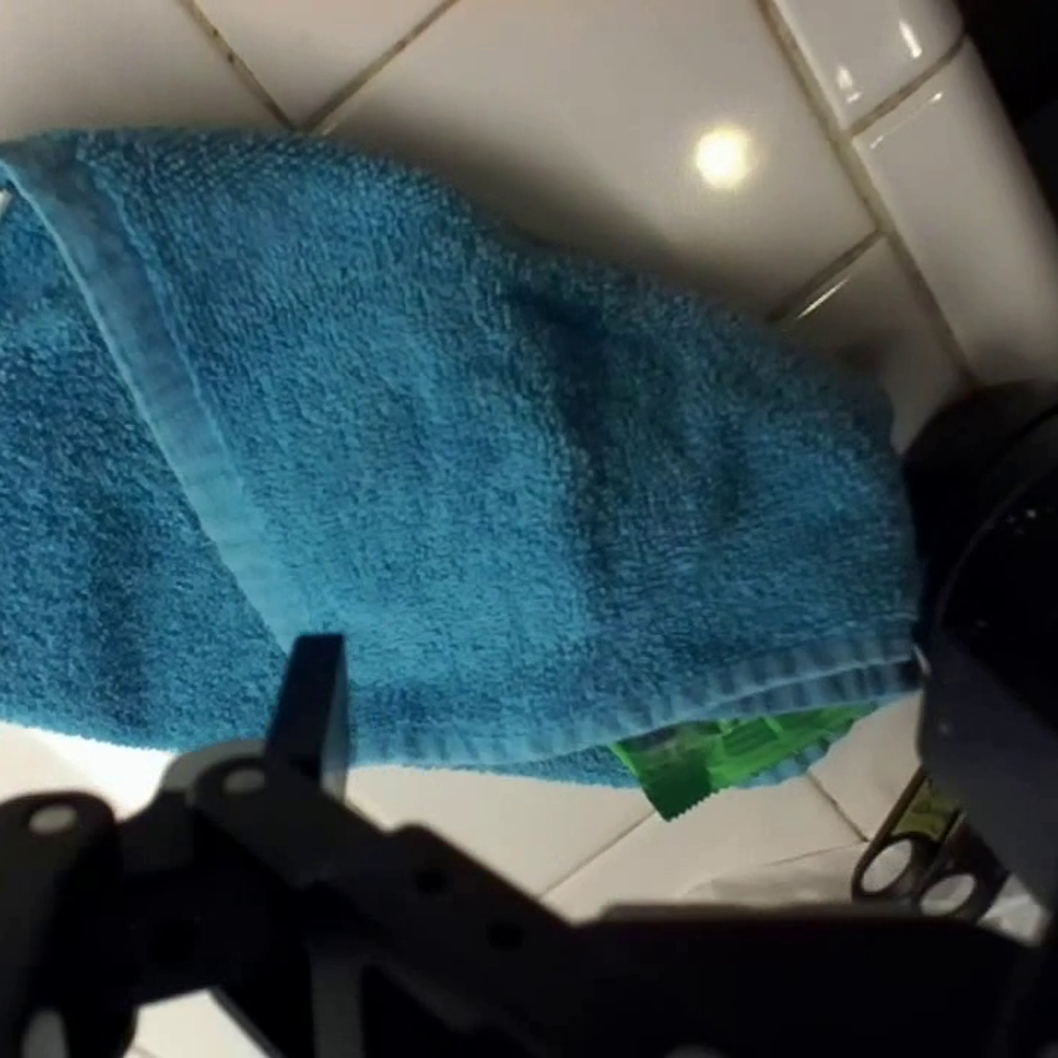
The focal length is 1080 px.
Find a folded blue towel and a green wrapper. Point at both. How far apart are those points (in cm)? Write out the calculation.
Folded blue towel: at (400, 443), depth ≈ 23.5 cm
Green wrapper: at (736, 753), depth ≈ 27.0 cm
Gap across the image ≈ 11.2 cm
Depth gap = 27.0 - 23.5 = 3.5 cm
Straight-line distance = √(gap across the image² + depth gap²) = √(11.2² + 3.5²) = 11.7 cm
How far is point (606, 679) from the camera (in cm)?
25.3
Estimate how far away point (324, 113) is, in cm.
24.2
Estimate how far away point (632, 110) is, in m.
0.254
